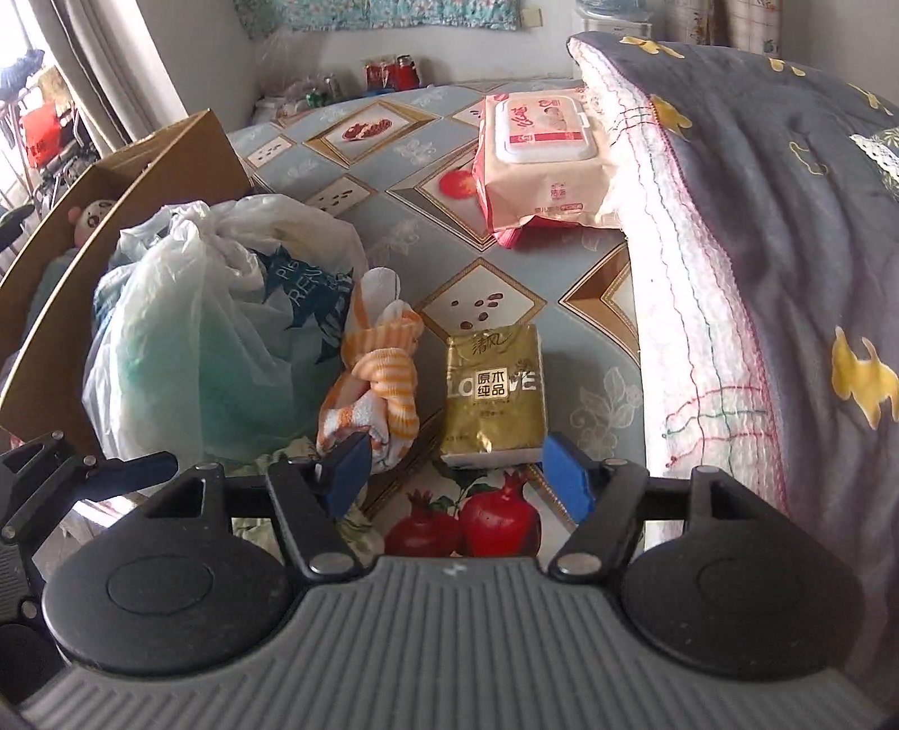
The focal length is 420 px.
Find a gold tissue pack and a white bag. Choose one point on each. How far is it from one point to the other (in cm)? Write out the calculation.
Gold tissue pack: pixel (493, 391), depth ≈ 21.6 cm
White bag: pixel (224, 314), depth ≈ 21.1 cm
Difference in the image plane ≈ 15.5 cm
Depth difference = 21.6 - 21.1 = 0.5 cm
Straight-line distance = √(difference in the image plane² + depth difference²) = √(15.5² + 0.5²) = 15.5 cm
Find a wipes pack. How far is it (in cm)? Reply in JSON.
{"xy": [539, 151], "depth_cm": 29.7}
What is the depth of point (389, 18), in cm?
137.1
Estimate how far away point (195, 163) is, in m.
0.353
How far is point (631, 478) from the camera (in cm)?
8.3
